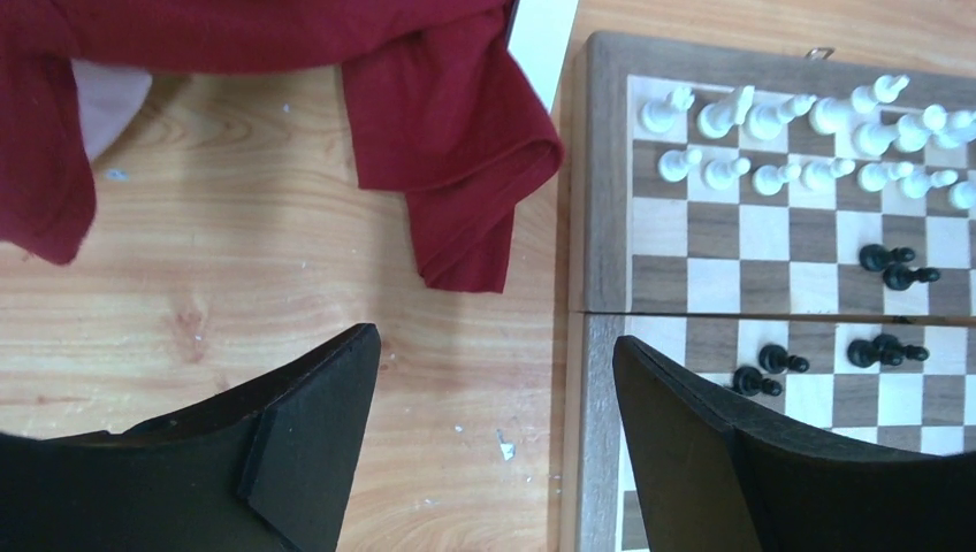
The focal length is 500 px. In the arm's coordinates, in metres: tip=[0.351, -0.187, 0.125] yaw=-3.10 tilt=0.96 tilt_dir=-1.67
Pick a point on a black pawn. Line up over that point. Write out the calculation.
Black pawn: pixel (777, 361)
Going straight down, the gripper lands at: (453, 331)
Error right in the picture: about 0.166 m
Error up in the picture: about -0.013 m
Picture right, in the arm's axes = (cos(yaw), sin(yaw)) = (cos(-3.10), sin(-3.10)) = (-0.999, -0.042)
Picture up, in the arm's axes = (-sin(yaw), cos(yaw)) = (0.042, -0.999)
Move = error right * picture right + error up * picture up = 0.166 * (-0.999, -0.042) + (-0.013) * (0.042, -0.999) = (-0.166, 0.006) m
New position = tip + move = (0.351, -0.187) + (-0.166, 0.006) = (0.185, -0.181) m
Length of the move = sqrt((-0.166)^2 + 0.006^2) = 0.166 m
Lined up before moving (within 0.02 m)? 0.166 >= 0.02, so no
